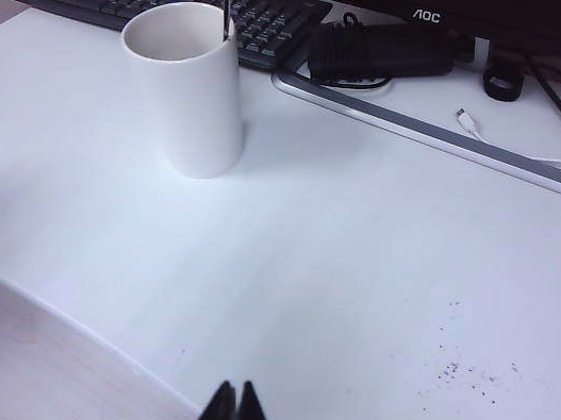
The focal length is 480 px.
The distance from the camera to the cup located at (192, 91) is 35.6 cm.
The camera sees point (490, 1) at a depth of 37.8 cm.
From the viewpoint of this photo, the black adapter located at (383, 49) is 49.5 cm away.
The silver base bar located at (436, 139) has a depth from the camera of 43.8 cm.
